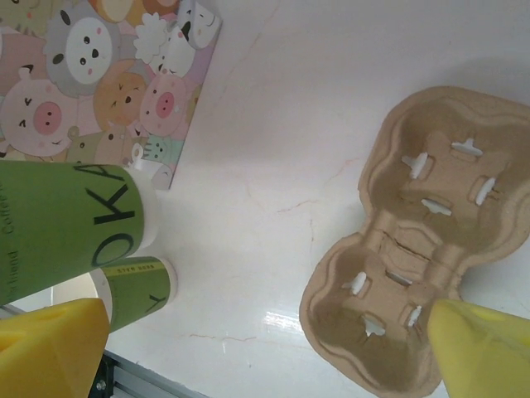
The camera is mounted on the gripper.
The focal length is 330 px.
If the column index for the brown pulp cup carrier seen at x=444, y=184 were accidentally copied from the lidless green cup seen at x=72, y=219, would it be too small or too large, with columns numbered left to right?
too small
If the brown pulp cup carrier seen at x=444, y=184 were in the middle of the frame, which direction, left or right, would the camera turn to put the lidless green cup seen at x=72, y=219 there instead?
left
